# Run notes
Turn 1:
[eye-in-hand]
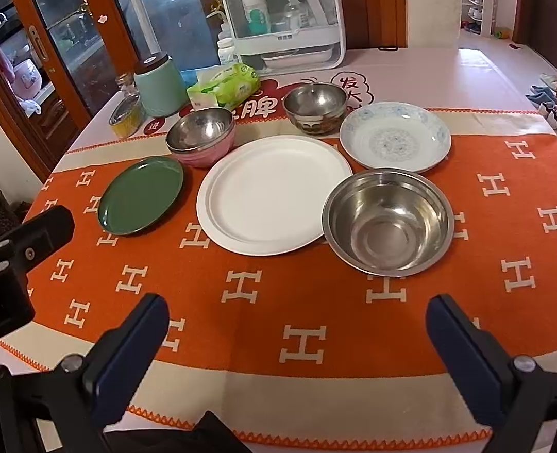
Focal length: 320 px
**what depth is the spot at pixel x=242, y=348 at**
33.3 cm

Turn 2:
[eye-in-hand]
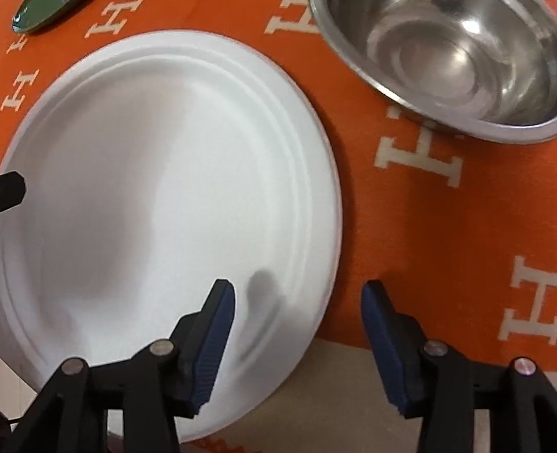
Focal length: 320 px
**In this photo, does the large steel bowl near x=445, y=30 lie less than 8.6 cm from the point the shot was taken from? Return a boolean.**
false

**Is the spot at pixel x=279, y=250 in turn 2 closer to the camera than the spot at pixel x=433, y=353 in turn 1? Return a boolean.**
true

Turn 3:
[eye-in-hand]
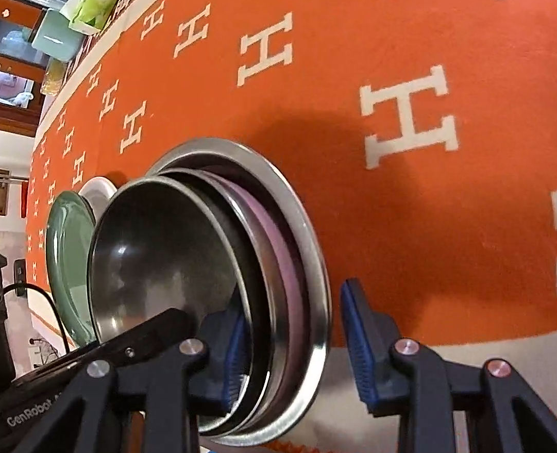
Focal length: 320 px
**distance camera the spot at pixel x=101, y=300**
14.8 cm

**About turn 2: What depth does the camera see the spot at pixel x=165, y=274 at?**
14.6 cm

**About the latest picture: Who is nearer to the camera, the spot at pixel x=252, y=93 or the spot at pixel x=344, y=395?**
the spot at pixel x=344, y=395

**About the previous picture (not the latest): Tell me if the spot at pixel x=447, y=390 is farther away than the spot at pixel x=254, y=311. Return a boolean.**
false

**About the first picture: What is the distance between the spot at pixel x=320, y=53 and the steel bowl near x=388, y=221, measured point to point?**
45.9 cm

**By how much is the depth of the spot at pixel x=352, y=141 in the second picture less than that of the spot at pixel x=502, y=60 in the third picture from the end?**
174.5 cm

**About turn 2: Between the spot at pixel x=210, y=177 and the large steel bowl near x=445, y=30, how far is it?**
17.0 cm

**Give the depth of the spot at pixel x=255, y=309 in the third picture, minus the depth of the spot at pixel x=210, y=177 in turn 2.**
-5.3 cm

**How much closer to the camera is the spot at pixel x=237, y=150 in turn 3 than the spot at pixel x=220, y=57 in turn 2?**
2.1 cm

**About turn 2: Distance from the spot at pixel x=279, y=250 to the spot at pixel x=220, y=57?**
10.5 cm

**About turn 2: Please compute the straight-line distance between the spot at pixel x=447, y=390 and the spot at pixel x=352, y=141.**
12.2 cm

